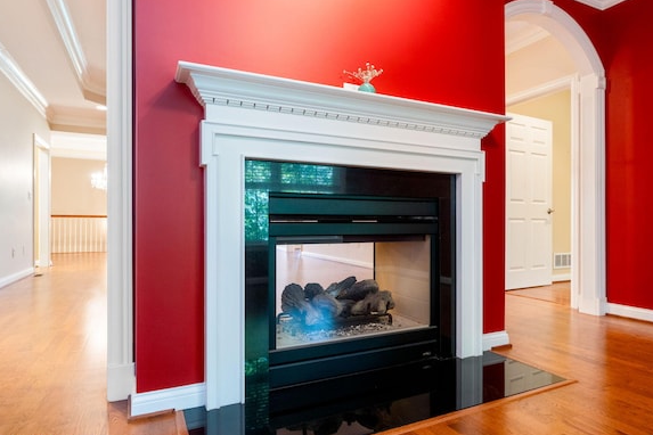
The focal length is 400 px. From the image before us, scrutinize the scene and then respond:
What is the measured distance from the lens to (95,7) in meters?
3.54

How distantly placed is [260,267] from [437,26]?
172 cm

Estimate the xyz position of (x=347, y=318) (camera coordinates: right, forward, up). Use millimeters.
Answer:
(114, 2174, -555)

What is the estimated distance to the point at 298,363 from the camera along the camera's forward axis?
1.87 metres

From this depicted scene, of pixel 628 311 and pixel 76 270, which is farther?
pixel 76 270

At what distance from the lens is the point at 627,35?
3356mm

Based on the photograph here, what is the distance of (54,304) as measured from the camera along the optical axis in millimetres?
3777

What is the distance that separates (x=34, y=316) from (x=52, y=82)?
354 centimetres

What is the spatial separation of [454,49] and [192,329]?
211 centimetres

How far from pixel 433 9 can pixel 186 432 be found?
8.08 feet

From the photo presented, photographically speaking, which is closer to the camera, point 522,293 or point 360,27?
point 360,27

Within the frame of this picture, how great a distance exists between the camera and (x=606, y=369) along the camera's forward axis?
2085 millimetres

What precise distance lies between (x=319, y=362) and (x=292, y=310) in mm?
292

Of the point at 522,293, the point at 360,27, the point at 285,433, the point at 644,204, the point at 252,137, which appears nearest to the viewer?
the point at 285,433

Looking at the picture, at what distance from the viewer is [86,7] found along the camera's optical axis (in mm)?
3544

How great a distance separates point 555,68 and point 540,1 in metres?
1.55

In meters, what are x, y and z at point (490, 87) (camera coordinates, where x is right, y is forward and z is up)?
(1.04, 2.49, 0.82)

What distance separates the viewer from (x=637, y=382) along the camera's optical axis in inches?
75.2

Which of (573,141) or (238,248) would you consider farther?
(573,141)

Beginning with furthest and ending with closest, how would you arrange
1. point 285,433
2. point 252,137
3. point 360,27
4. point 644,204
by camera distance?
point 644,204 > point 360,27 > point 252,137 > point 285,433

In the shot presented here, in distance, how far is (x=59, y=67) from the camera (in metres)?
4.86

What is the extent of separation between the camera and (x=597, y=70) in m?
3.46

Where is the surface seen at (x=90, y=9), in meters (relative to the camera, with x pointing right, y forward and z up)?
(-2.08, 3.58, 1.83)
